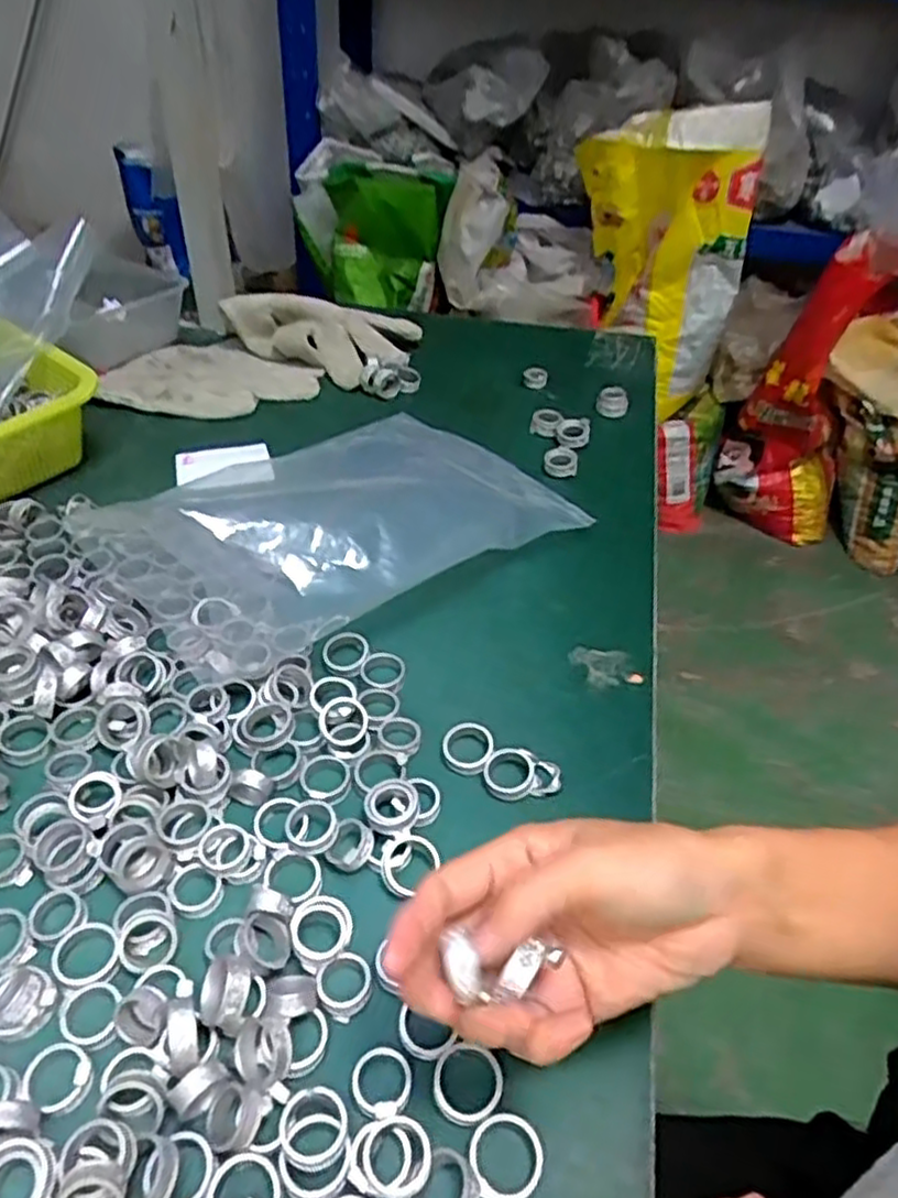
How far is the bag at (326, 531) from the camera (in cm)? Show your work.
Edges: (65, 521), (591, 521)
Actual size: about 36.8 cm
Size in the image = 591 - 65 = 526 px
Focal length: about 780 px
Distance = focal length * actual size / size in the image = 780 * 36.8 / 526 = 54.6 cm
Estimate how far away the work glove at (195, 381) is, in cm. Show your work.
Edges: (98, 381), (320, 380)
Actual size: about 20.6 cm
Size in the image = sqrt((320 - 98)^2 + (381 - 380)^2) = 222 px
Distance = focal length * actual size / size in the image = 780 * 20.6 / 222 = 72.4 cm
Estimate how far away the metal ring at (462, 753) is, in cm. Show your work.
Edges: (440, 749), (495, 749)
Actual size: about 3.0 cm
Size in the image = 495 - 440 = 55 px
Distance = focal length * actual size / size in the image = 780 * 3.0 / 55 = 42.5 cm
